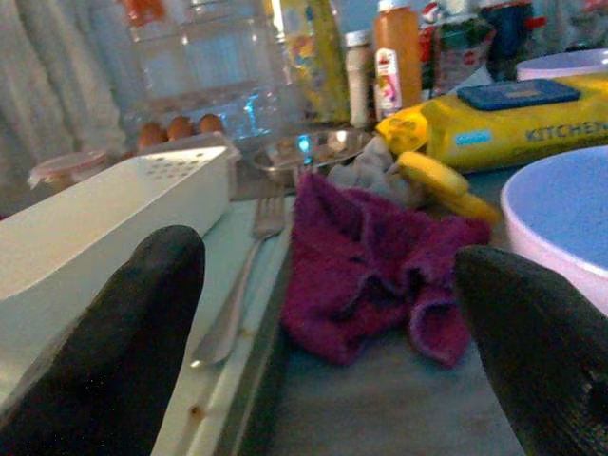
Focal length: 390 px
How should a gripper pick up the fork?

Grip it gently across the middle of its handle and lift it straight up.

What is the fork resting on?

A pale tray or board

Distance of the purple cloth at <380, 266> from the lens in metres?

0.201

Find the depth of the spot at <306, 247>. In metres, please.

0.217

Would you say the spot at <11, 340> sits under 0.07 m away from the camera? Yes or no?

no

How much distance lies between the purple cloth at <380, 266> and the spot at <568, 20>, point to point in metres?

0.561

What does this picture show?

A cluttered kitchen counter seen between two dark gripper fingers, with a fork, a crumpled cloth, containers, eggs and bottles.

